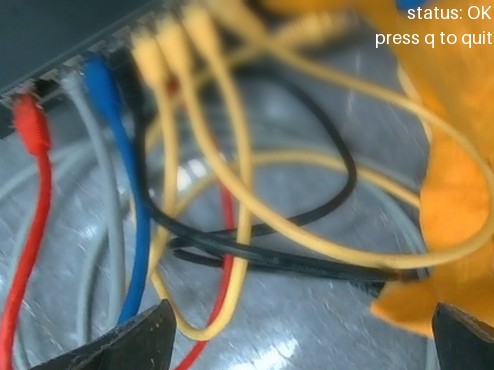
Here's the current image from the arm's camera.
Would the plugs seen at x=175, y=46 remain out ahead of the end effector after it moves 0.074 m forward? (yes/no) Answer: Yes
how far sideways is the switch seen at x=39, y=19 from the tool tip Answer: Left: 0.137 m
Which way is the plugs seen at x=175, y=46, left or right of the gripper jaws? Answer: Left
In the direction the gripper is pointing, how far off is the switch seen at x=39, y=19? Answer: Around 0.167 m
